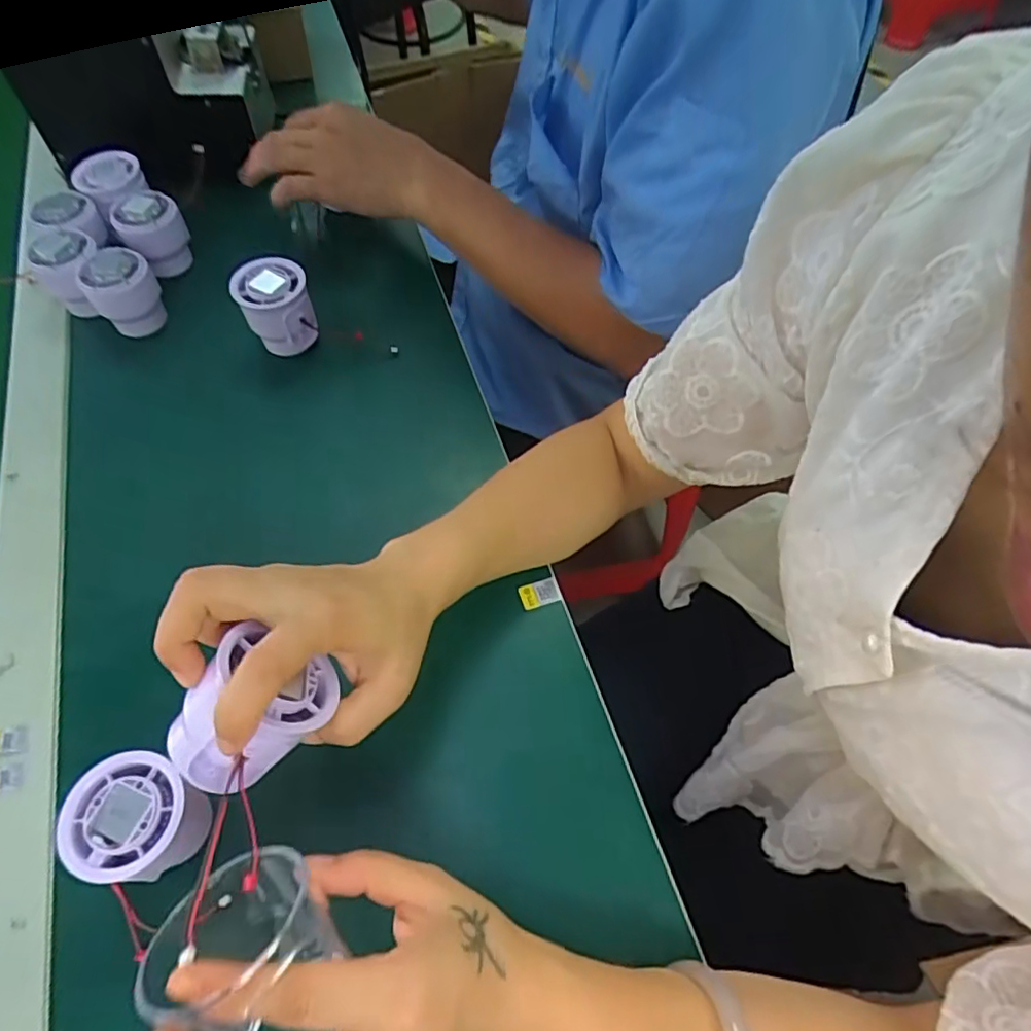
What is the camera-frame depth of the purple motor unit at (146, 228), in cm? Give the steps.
Edge pixels: (121, 198), (190, 267)
True size parallel to the image plane ≈ 8.0 cm
Apparent size = sqrt((190 - 121)^2 + (267 - 198)^2) = 98 px
Focal length ≈ 630 px
Distance from the camera = focal length * true size / apparent size = 630 * 8.0 / 98 = 51.4 cm
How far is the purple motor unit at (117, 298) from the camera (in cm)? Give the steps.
Edge pixels: (97, 250), (156, 333)
True size parallel to the image plane ≈ 7.8 cm
Apparent size = sqrt((156 - 97)^2 + (333 - 250)^2) = 102 px
Distance from the camera = focal length * true size / apparent size = 630 * 7.8 / 102 = 48.2 cm
